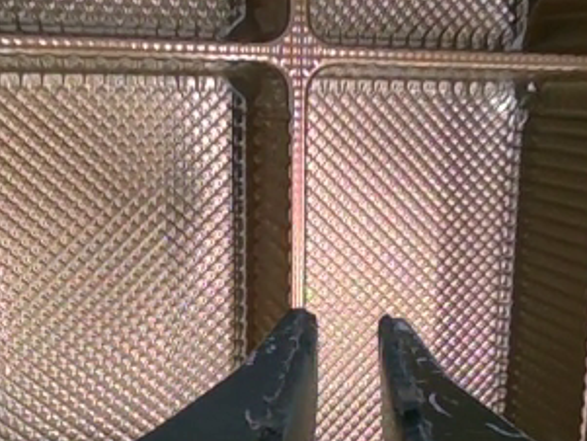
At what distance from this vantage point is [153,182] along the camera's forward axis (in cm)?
24.6

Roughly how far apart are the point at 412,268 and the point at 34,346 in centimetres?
12.9

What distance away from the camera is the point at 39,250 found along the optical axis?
24.2 centimetres

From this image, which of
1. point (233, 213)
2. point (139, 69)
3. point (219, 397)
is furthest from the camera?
point (233, 213)

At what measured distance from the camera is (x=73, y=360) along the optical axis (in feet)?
0.82

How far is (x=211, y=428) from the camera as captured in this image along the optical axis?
9.0 centimetres

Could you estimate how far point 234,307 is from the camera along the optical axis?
0.852 ft

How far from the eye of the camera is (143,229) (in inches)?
9.77

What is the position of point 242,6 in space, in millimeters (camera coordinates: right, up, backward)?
(-15, 67, -240)

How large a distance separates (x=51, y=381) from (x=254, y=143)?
100 mm

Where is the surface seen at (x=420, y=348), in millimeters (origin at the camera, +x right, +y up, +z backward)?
(21, -21, -123)

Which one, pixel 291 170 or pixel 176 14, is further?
pixel 176 14

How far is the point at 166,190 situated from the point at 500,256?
12.3cm

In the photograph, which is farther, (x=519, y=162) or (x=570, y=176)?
(x=519, y=162)

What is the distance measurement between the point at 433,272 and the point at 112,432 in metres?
0.12

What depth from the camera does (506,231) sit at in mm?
277

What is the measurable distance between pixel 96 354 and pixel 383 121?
0.12m

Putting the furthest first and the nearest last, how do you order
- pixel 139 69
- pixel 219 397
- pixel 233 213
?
pixel 233 213
pixel 139 69
pixel 219 397

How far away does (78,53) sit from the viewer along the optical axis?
191 millimetres

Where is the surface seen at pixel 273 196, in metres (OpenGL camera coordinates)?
(-0.005, 0.007, -0.225)

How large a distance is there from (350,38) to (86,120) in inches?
3.46

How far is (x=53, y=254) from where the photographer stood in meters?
0.24

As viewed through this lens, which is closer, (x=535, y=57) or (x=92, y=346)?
(x=535, y=57)
